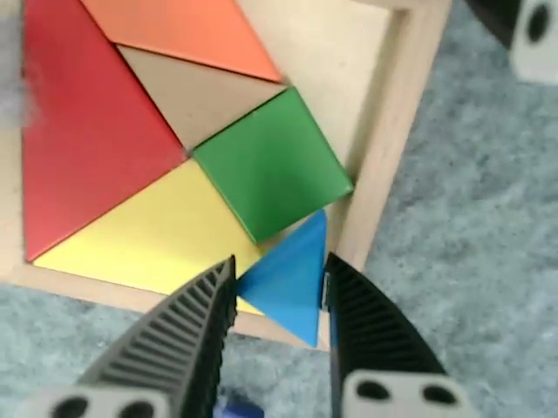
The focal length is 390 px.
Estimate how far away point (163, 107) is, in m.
0.113
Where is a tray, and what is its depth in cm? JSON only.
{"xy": [391, 131], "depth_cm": 11.3}
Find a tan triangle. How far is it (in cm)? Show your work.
Position in the image: (196, 101)
Edges: (182, 144), (201, 65)
Apparent size = √((201 - 182)² + (144 - 65)²) = 81 px
Actual size ≈ 2.3 cm
Distance from the camera = focal length · actual size / apparent size = 390 · 2.3 / 81 = 11.1 cm
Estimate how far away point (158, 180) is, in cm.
12.1
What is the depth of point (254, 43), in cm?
10.6
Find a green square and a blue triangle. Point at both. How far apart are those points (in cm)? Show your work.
Green square: pixel (269, 165), depth ≈ 11.7 cm
Blue triangle: pixel (293, 279), depth ≈ 11.3 cm
Difference across the image ≈ 3.4 cm
Depth difference = 11.7 - 11.3 = 0.4 cm
Total distance = √(difference across the image² + depth difference²) = √(3.4² + 0.4²) = 3.4 cm
